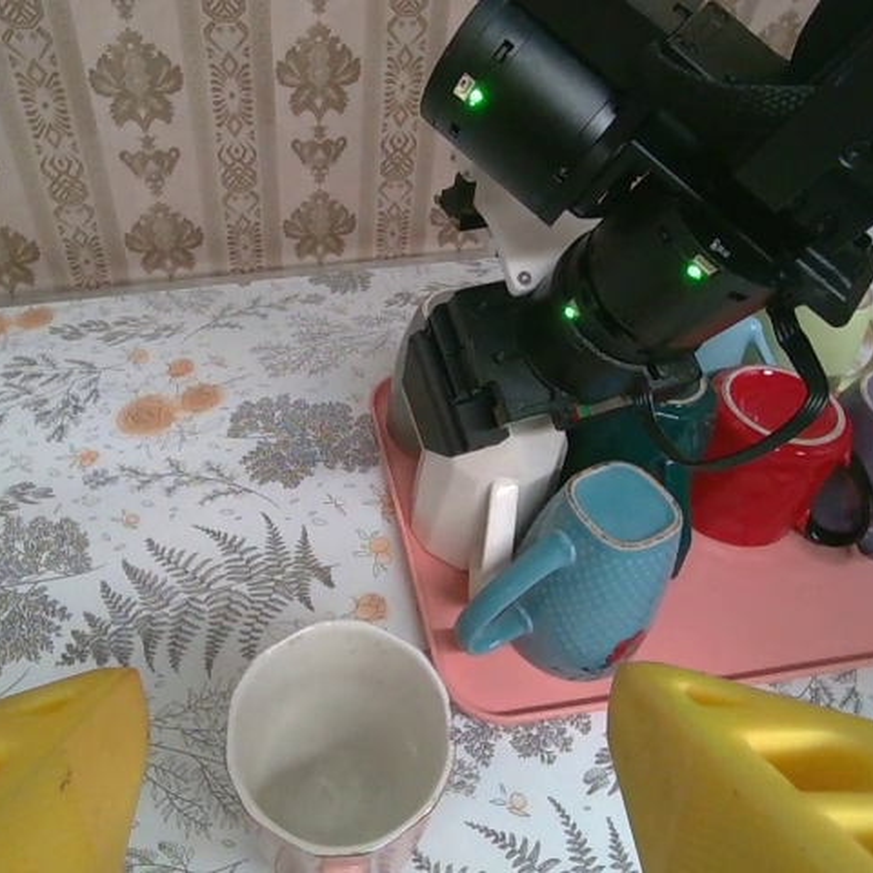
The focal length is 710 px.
- relative to the cream mug @ <253, 728>, is the blue textured mug @ <586, 564> left or right in the picture?
[A] left
[B] right
- [B] right
- On screen, must the blue textured mug @ <586, 564> move down or up to reach the cream mug @ <253, 728>?
[A] down
[B] up
- [A] down
